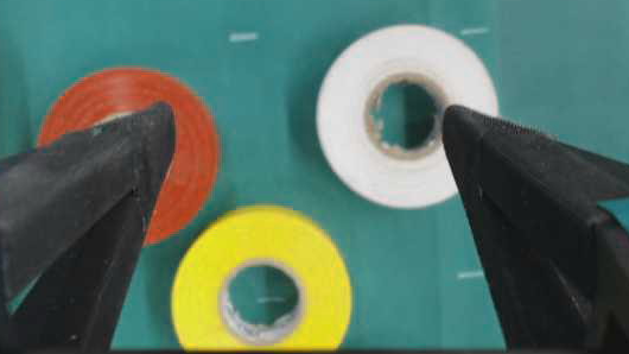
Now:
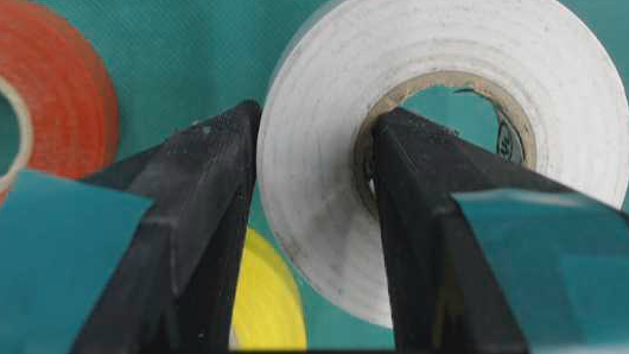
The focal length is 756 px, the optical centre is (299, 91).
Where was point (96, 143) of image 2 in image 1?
[210, 159]
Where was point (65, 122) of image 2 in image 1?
[191, 146]
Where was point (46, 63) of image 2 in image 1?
[179, 109]
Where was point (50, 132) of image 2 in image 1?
[182, 153]
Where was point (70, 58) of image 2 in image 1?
[194, 106]
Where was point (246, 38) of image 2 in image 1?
[300, 91]
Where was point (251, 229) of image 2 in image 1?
[309, 217]
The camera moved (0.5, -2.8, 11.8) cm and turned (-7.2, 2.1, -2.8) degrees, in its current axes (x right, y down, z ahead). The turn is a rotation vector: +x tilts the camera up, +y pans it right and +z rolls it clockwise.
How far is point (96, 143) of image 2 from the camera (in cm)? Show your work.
In image 1: (210, 159)
Lens distortion: small
With the camera's turn undone = (210, 159) rotated by (7.2, -2.1, 2.8) degrees = (181, 59)
Parallax in x = 181 − 96 = 85 px
Pixels from centre = 181 − 299 = -118 px
Depth = (focal length × move right − pixels from centre × move ahead) ÷ parallax = (756 × 0.5 − (-118) × 11.8) ÷ 85 = (378 − (-1392.4)) ÷ 85 = 1770.4 ÷ 85 = 20.8 cm
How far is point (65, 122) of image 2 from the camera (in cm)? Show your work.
In image 1: (191, 146)
Lens distortion: small
With the camera's turn undone = (191, 146) rotated by (7.2, -2.1, 2.8) degrees = (162, 45)
Parallax in x = 162 − 65 = 97 px
Pixels from centre = 162 − 299 = -137 px
Depth = (focal length × move right − pixels from centre × move ahead) ÷ parallax = (756 × 0.5 − (-137) × 11.8) ÷ 97 = (378 − (-1616.6)) ÷ 97 = 1994.6 ÷ 97 = 20.6 cm
